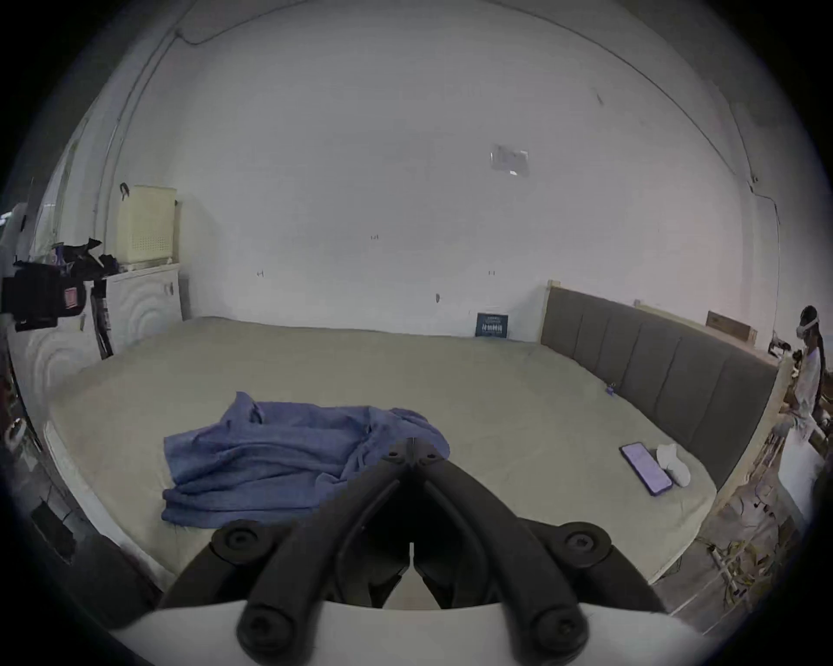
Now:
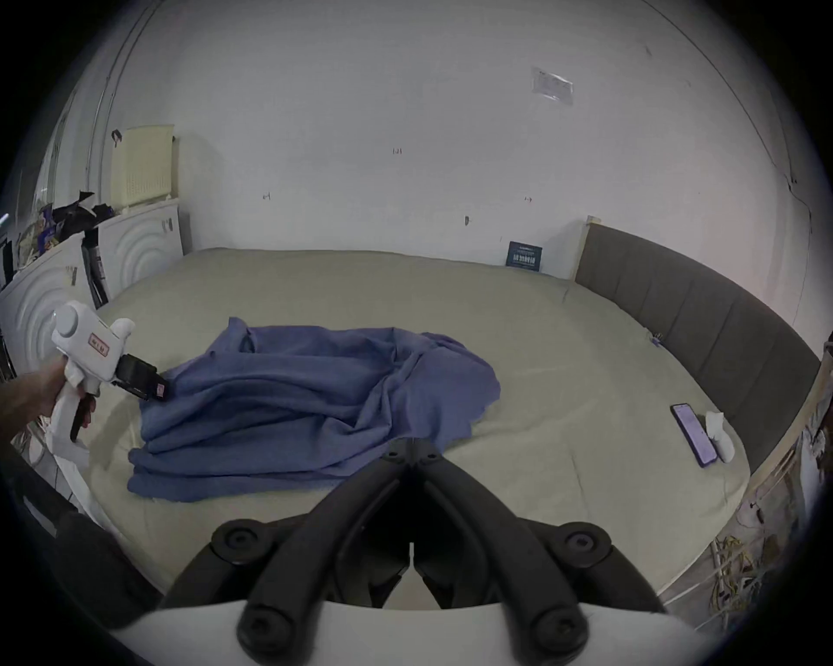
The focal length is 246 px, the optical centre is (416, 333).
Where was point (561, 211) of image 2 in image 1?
[524, 280]
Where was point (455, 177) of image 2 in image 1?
[426, 259]
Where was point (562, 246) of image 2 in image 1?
[527, 311]
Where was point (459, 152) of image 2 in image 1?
[429, 236]
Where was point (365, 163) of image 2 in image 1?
[347, 248]
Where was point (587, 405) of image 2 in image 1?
[529, 457]
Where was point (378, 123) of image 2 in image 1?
[358, 210]
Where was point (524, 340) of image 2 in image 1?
[479, 408]
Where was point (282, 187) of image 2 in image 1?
[274, 266]
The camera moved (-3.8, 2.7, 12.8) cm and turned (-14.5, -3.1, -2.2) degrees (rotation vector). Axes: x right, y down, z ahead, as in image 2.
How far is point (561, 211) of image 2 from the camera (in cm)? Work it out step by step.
Same point in image 1: (524, 280)
Lens distortion: too large to triangulate
Depth by eye ≈ 95.9 cm
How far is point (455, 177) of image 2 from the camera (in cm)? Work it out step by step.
Same point in image 1: (426, 259)
Lens distortion: too large to triangulate
Depth by eye ≈ 92.3 cm
